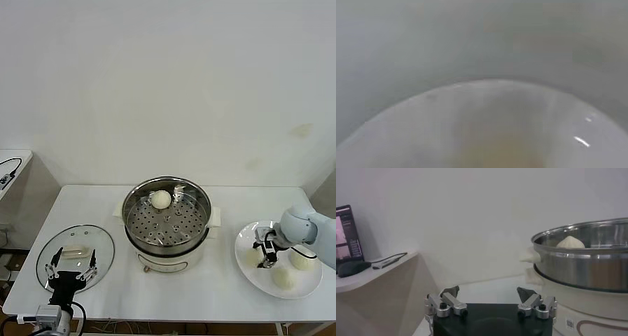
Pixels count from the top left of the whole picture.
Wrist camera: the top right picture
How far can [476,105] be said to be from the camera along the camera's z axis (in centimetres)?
21.9

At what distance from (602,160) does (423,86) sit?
153 mm

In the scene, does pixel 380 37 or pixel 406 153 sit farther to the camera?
pixel 380 37

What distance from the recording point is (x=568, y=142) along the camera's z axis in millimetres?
235

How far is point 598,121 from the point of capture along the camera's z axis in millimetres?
234

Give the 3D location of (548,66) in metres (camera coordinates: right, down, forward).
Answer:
(0.056, -0.014, 0.258)

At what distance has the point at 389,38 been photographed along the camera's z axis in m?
0.238

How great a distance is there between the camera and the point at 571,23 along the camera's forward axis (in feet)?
0.875

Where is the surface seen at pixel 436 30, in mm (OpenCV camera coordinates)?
(-35, -41, 245)

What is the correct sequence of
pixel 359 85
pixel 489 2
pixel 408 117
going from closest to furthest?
pixel 408 117 < pixel 359 85 < pixel 489 2

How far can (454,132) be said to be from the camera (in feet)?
0.721

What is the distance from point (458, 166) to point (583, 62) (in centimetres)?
13.7

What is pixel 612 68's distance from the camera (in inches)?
10.57

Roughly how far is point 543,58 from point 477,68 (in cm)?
5.7

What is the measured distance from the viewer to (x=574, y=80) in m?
0.261

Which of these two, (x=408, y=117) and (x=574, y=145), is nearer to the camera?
(x=408, y=117)

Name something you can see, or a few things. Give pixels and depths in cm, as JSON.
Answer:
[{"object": "plate", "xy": [373, 157], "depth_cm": 20.5}]
